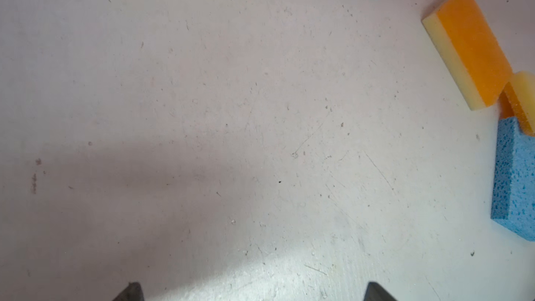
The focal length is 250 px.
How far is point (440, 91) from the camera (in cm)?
27.3
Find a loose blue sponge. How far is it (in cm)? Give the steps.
Position in the image: (520, 177)
Opposite edges: (519, 235), (521, 132)
Size in pixels = √((521 − 519)² + (235 − 132)²) = 103 px
Actual size ≈ 11.1 cm
Distance from the camera = focal length × actual size / size in pixels = 250 × 11.1 / 103 = 26.9 cm
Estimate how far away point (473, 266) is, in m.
0.256
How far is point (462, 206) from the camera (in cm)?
26.1
